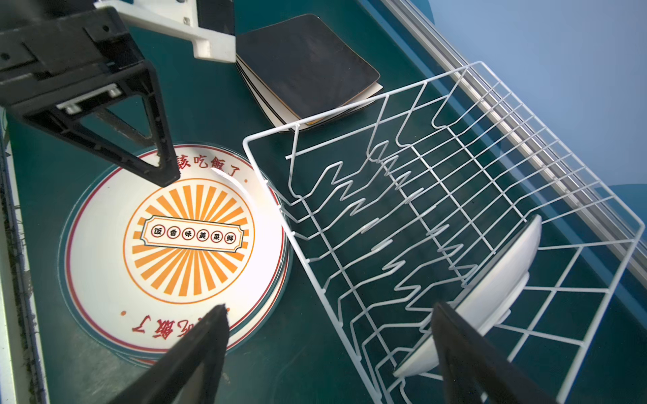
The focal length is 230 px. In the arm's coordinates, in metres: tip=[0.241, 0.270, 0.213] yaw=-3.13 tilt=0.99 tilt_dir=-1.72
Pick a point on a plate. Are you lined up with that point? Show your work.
Plate: at (162, 253)
Spot straight below the gripper: (280, 316)
Gap right in the picture: about -0.132 m
Gap up in the picture: about 0.056 m
Picture right, in the arm's axes = (cos(yaw), sin(yaw)) = (cos(-3.13), sin(-3.13)) = (-1.000, -0.012)
Picture up, in the arm's axes = (-sin(yaw), cos(yaw)) = (0.012, -1.000)
Move = gap right * picture right + gap up * picture up = -0.132 * (-1.000, -0.012) + 0.056 * (0.012, -1.000) = (0.133, -0.054) m
Goal = tip + move = (0.241, 0.270) + (0.133, -0.054) = (0.374, 0.216) m
Distance to move = sqrt(0.133^2 + (-0.054)^2) = 0.144 m
Lined up (within 0.02 m)? 0.144 >= 0.02, so no
